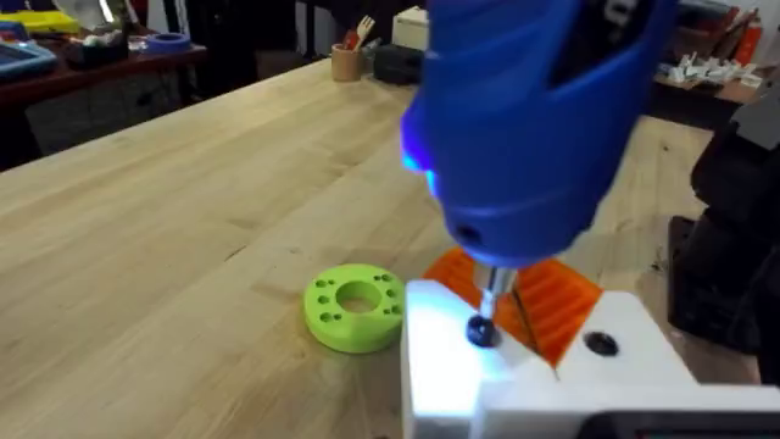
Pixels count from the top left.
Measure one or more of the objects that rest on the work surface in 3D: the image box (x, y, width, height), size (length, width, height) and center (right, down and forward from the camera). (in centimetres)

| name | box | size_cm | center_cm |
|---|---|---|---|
| lime green plastic ring | [303, 263, 100, 91] | [7.9, 7.8, 2.1] | [-3.0, 7.5, 36.6] |

